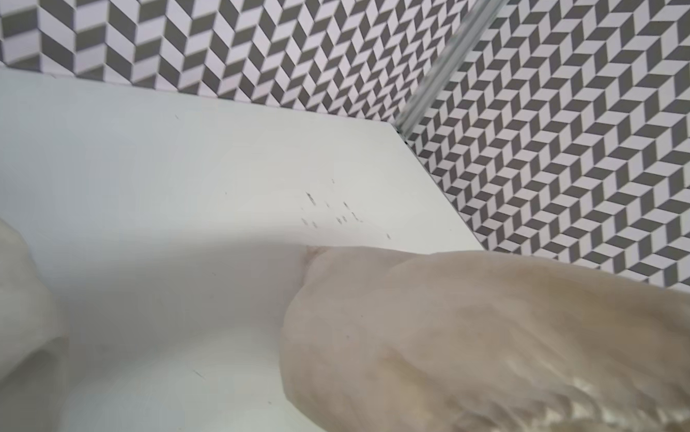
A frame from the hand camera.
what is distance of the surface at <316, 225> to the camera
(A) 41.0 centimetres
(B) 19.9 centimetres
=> (A)
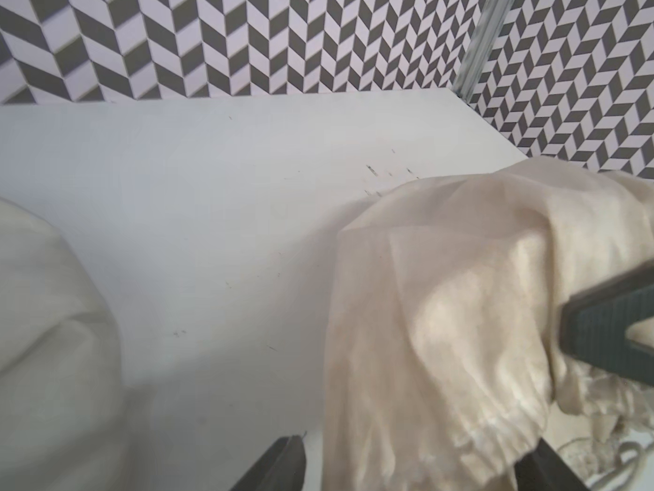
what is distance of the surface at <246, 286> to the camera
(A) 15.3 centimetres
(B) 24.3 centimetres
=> (B)
